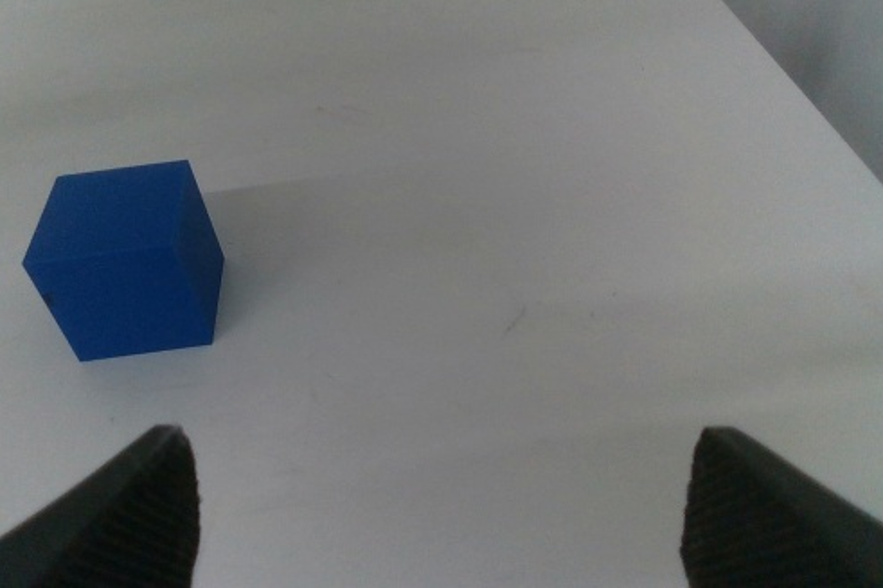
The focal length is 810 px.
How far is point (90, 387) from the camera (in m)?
0.299
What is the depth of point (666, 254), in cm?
32.1
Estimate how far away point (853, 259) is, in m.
0.309
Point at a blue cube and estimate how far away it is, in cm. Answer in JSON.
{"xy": [123, 259], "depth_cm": 27.6}
